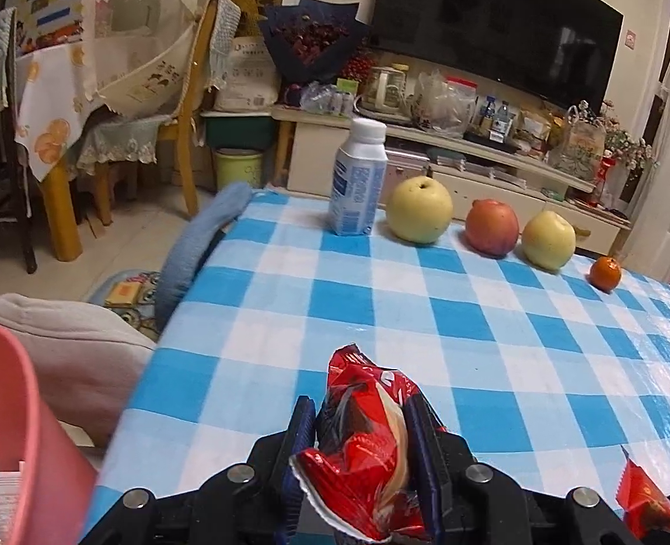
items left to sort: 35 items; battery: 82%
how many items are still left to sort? there are 35 items left to sort.
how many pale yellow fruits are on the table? there are two pale yellow fruits.
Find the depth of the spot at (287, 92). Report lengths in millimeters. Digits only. 1303
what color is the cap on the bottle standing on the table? the cap is white.
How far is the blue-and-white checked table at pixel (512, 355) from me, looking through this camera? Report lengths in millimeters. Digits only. 279
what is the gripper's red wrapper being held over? the checked tablecloth
